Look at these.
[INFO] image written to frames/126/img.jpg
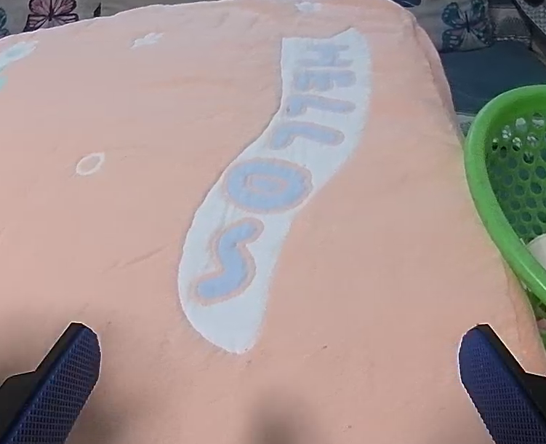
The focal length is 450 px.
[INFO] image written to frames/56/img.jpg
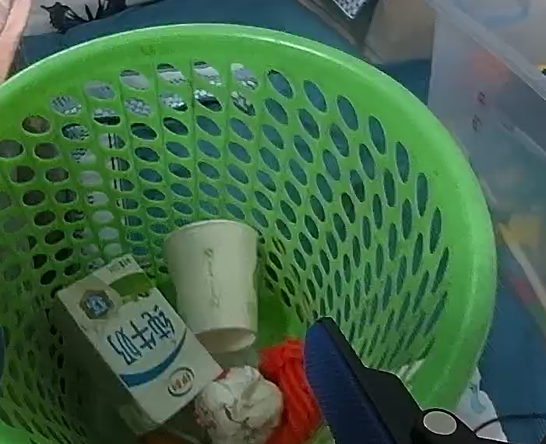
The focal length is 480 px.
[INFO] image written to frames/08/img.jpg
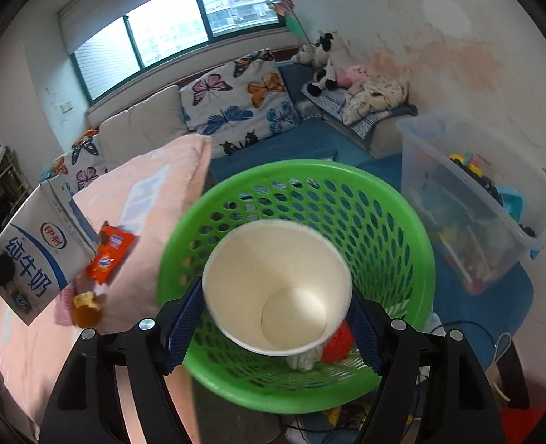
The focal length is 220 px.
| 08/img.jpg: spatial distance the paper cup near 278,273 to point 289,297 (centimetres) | 1.6 |
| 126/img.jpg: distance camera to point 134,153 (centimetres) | 33.4 |
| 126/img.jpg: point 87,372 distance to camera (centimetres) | 10.0 |
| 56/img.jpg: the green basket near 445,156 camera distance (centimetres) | 22.5 |
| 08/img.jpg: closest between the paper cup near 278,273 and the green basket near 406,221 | paper cup |
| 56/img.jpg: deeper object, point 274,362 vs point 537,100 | point 537,100 |
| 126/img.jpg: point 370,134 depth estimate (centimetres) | 32.1 |
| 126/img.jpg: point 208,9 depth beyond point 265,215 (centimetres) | 30.6 |
